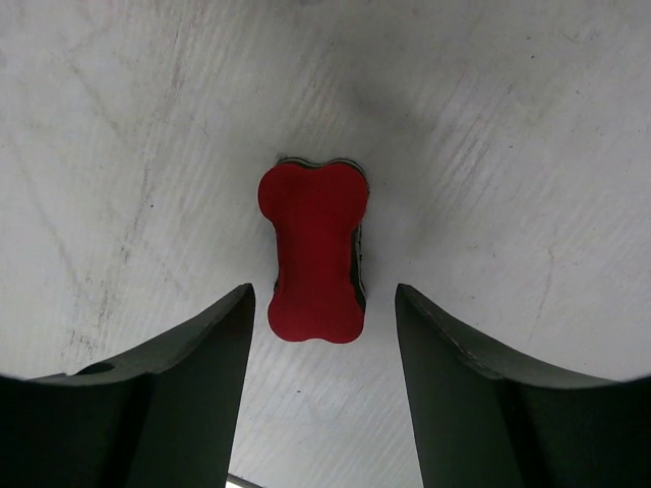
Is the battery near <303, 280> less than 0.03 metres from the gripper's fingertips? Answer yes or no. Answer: I'd need a view that shows the battery, and this one doesn't.
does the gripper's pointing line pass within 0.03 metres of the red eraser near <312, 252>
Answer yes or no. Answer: Yes.
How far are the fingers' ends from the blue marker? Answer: I can't answer that: there isn't a blue marker in the photo.
